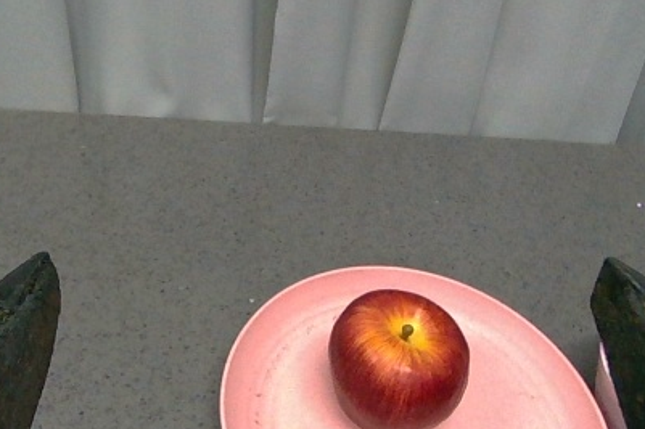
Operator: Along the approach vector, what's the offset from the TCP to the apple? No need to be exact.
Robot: ~7 in.
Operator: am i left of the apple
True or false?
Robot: True.
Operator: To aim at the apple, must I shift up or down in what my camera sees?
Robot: Down.
